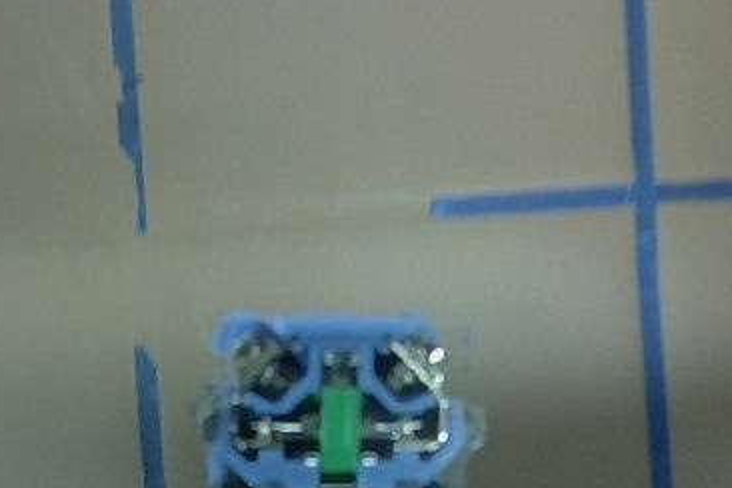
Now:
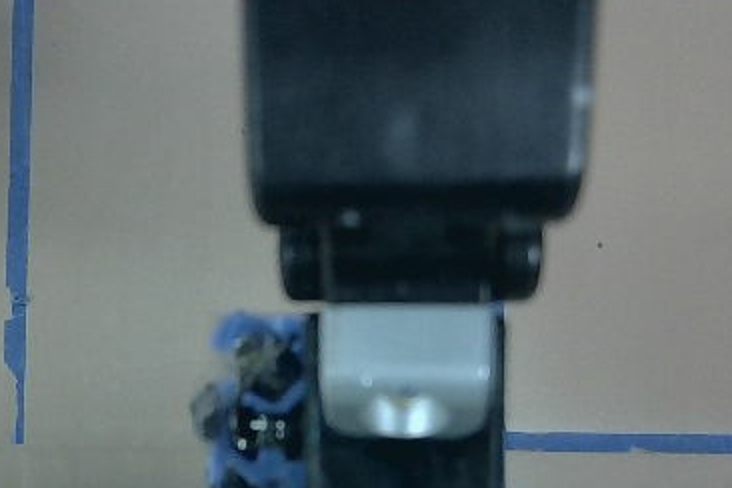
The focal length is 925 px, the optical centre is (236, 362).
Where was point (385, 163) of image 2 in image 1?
moved
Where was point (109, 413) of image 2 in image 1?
[233, 194]
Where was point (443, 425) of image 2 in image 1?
moved
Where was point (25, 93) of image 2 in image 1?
out of view
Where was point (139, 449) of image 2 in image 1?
[267, 229]
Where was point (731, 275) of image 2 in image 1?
out of view
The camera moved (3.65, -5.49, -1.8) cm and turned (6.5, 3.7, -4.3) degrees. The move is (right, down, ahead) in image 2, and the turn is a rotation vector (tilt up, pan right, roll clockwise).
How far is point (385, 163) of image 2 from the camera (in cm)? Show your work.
Same point in image 1: it moved, so can't triangulate
Depth ~ 8.8 cm
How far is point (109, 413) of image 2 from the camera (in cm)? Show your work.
Same point in image 1: (233, 194)
Lens distortion: small
With the camera's turn undone = (233, 194) rotated by (-6.5, -3.7, 4.3) degrees = (182, 298)
Disparity in y = 298 - 413 = -115 px
Pixels from centre = 298 - 362 = -64 px
Depth = (focal length * move down - pixels from centre * move ahead) / disparity = (925 * (-5.49) - (-64) * (-1.8)) / (-115) = (-5078.25 - 115.2) / (-115) = -5193.45 / (-115) = 45.2 cm
